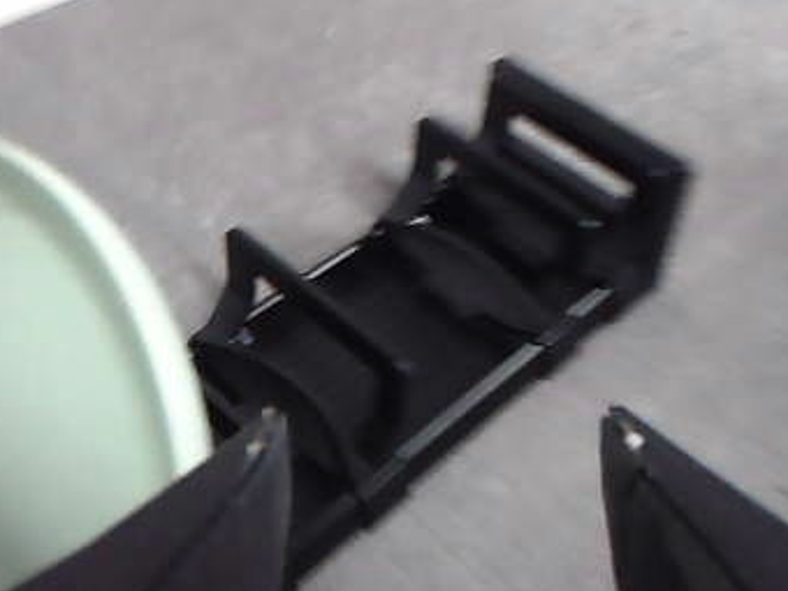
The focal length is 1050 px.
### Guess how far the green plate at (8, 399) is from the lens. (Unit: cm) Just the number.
34.3

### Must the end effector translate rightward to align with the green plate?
No

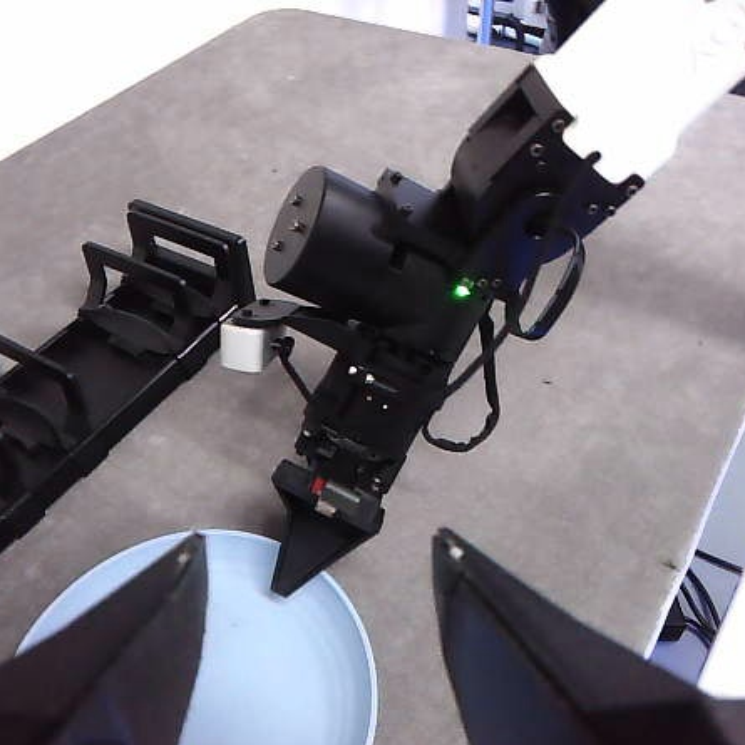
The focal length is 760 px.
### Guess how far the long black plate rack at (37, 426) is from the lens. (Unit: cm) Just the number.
53.3

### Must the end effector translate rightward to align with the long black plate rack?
No

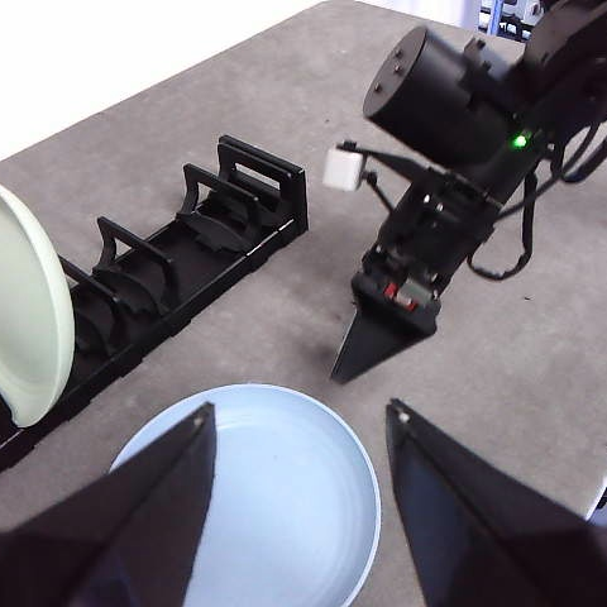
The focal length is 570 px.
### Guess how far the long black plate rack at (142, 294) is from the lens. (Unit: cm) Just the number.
54.7

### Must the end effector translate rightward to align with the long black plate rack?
No

